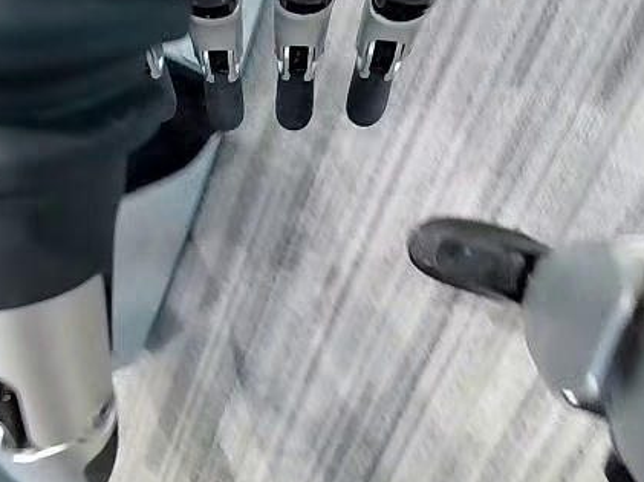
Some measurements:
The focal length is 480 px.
Operator: Looking at this photo, what's the depth of the spot at (499, 164)?
Robot: 18.7 in
Operator: Guess how far the spot at (482, 91) is from the lens.
Robot: 18.8 in
Operator: I'd like to know the distance between the spot at (499, 164) and the spot at (482, 91).
Robot: 2.8 in
Operator: Distance, the spot at (445, 181) to the spot at (138, 65)?
Robot: 18.0 in
Operator: Can you tell how far the spot at (77, 326) is from the camera?
Robot: 2.7 in
